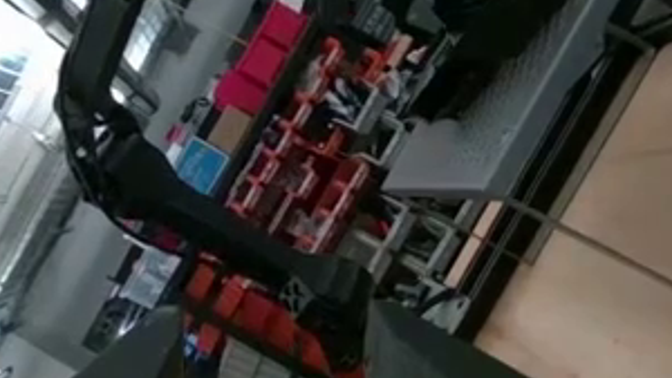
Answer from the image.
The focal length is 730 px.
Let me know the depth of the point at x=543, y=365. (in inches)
22.9
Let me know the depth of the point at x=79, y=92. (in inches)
24.9
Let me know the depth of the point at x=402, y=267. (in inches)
90.3
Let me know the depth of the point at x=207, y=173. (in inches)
87.1
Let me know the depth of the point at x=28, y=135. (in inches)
156.4
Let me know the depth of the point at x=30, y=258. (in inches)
166.6
